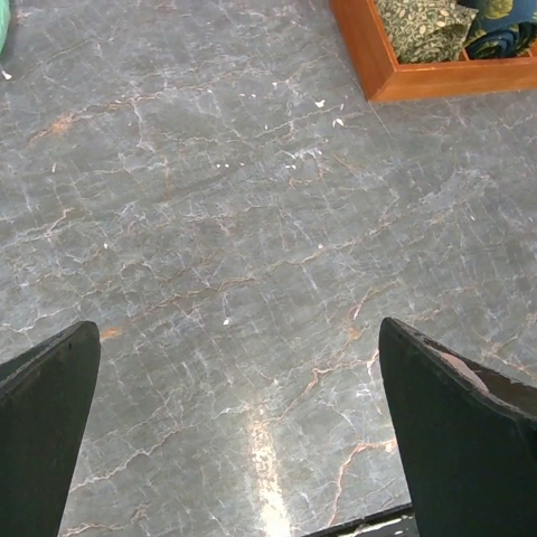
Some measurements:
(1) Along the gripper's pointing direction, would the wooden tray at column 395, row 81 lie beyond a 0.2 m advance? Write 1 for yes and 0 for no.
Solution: 1
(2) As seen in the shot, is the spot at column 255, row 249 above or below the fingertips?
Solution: above
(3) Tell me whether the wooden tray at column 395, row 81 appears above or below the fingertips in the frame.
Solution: above
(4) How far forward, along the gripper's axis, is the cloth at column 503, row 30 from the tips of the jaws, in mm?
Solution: 366 mm
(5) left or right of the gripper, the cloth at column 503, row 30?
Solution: right
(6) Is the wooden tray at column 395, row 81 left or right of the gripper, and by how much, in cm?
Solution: right 14.3 cm
